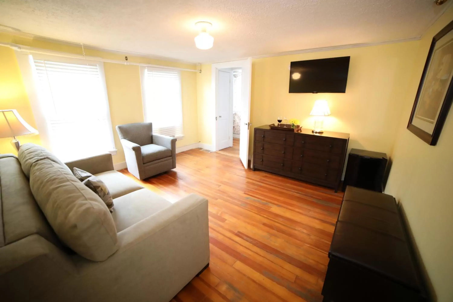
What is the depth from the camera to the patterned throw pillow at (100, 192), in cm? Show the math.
Edges: (83, 180), (112, 211)
Actual size across the view ≈ 33.7 cm
Size in the image = √((112 − 83)² + (211 − 180)²) = 42 px
Focal length ≈ 180 px
Depth = focal length × actual size / size in the image = 180 × 33.7 / 42 = 144.4 cm
